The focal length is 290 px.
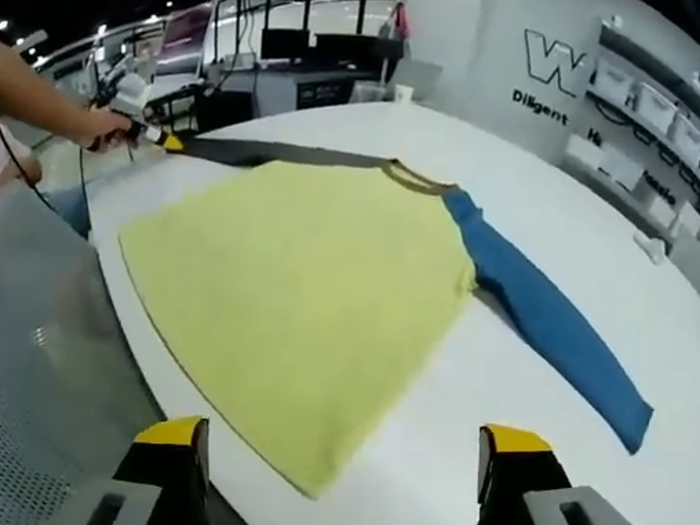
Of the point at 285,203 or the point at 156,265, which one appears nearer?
the point at 156,265

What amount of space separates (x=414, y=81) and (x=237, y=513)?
2.614 meters

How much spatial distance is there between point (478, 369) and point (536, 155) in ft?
8.636

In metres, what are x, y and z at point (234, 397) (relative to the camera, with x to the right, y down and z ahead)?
(-0.081, 0.094, 0.178)

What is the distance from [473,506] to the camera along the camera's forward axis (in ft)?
0.434

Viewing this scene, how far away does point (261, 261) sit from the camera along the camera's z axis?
0.282 meters

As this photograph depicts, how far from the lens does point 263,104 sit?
2.147 meters

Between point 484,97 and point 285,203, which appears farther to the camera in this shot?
point 484,97

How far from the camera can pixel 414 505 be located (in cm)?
13.5

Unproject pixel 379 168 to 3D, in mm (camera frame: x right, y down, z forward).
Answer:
(50, -155, 464)

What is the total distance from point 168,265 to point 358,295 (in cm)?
20.1

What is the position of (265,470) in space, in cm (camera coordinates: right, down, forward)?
(-5.3, 13.1, 14.4)

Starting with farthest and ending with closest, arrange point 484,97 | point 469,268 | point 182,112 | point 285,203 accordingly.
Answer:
point 182,112
point 484,97
point 285,203
point 469,268

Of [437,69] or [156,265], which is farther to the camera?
[437,69]

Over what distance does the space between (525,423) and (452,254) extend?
0.198 meters

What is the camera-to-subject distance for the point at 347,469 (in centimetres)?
15.1

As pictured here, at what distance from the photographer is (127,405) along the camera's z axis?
154 mm

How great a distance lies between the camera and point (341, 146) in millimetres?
549

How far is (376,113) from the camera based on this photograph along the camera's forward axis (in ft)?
2.704

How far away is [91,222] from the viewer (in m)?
0.316

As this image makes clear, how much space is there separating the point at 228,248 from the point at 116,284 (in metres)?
0.136

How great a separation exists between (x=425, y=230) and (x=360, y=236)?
8.3 cm

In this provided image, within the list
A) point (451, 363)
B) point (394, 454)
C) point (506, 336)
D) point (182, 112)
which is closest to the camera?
point (394, 454)
